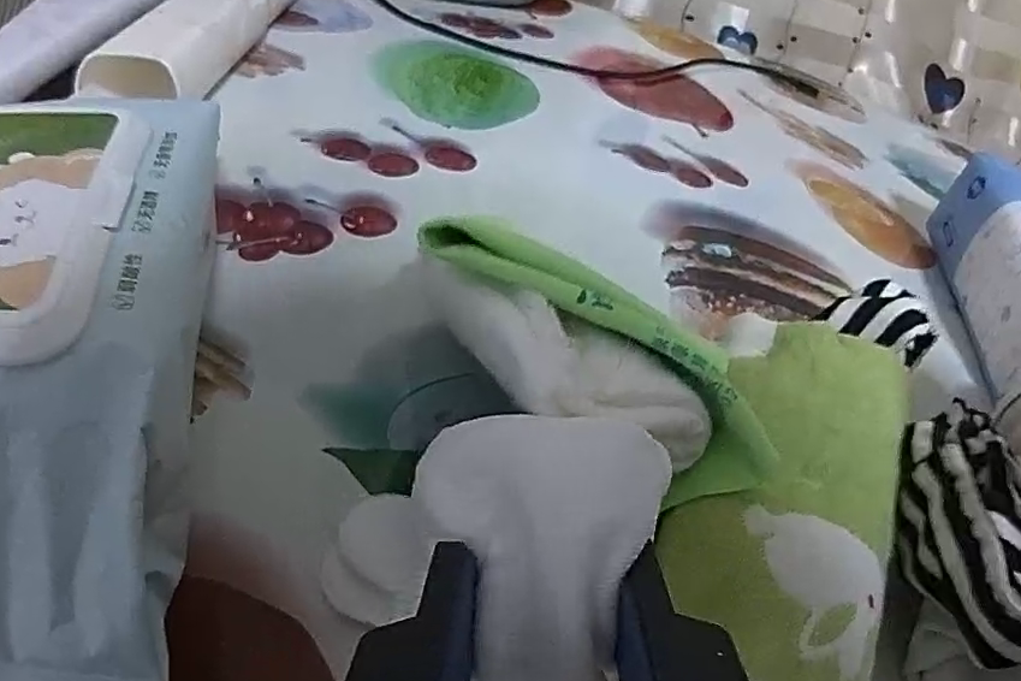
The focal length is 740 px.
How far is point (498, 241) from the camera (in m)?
0.156
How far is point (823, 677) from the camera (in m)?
0.129
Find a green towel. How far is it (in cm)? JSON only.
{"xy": [782, 561], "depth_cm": 14.4}
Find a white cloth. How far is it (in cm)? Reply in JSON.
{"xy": [548, 360], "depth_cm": 14.0}
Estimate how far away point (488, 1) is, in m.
0.433
